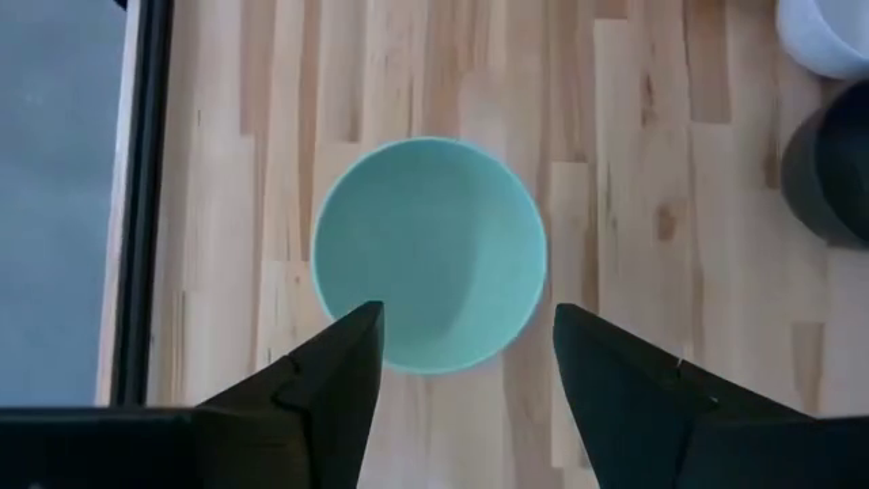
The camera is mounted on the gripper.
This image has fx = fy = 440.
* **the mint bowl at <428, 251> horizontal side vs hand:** left
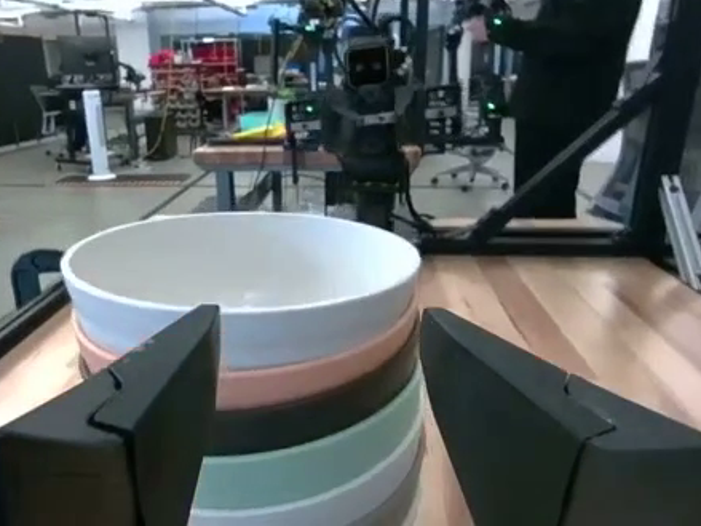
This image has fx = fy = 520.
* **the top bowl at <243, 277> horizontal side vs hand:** left
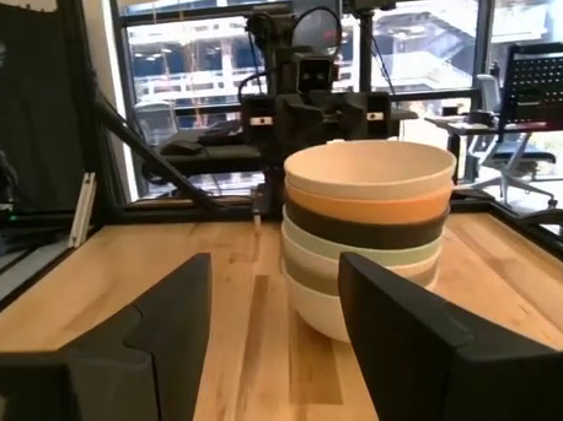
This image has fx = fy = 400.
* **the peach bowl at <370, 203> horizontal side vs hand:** right
